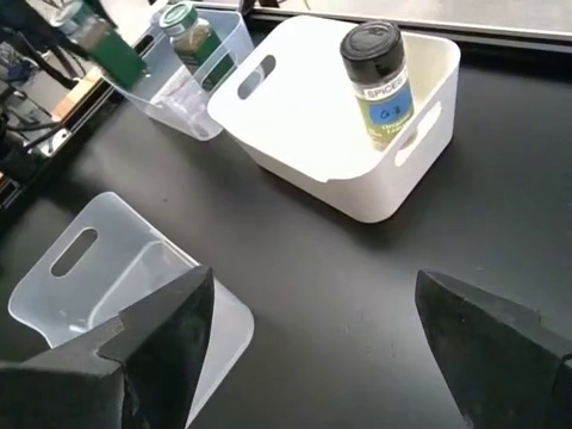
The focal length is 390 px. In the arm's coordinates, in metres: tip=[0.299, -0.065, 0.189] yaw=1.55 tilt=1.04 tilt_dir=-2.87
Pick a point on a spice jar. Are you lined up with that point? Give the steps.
Spice jar: at (372, 49)
Spot straight below the gripper: (424, 399)
Offset right in the image ≈ 0.026 m (measured parallel to the ground, though from here the point appears left of the landing spot)
Offset up in the image ≈ 0.207 m
Image right, in the arm's axes = (cos(yaw), sin(yaw)) = (cos(1.55), sin(1.55)) = (0.021, 1.000)
Image up, in the arm's axes = (-sin(yaw), cos(yaw)) = (-1.000, 0.021)
Move = offset right · image right + offset up · image up = 0.026 · (0.021, 1.000) + 0.207 · (-1.000, 0.021) = (-0.206, 0.030) m
Goal = tip + move = (0.299, -0.065) + (-0.206, 0.030) = (0.093, -0.035) m
Distance to move = √((-0.206)² + 0.030²) = 0.208 m
Lined up (within 0.02 m)? 0.208 ≥ 0.02, so no
